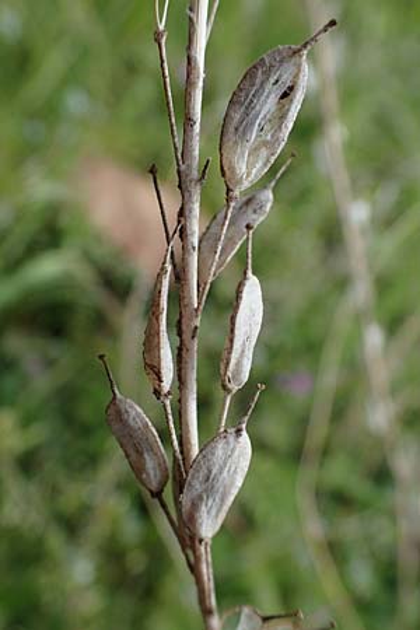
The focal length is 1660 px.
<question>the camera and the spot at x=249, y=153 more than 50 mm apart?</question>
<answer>yes</answer>
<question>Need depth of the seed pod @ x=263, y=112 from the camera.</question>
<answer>9.7 cm</answer>
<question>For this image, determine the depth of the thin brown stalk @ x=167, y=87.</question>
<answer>9.5 cm</answer>
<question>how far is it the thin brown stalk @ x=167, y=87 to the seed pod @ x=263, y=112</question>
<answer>0.6 cm</answer>
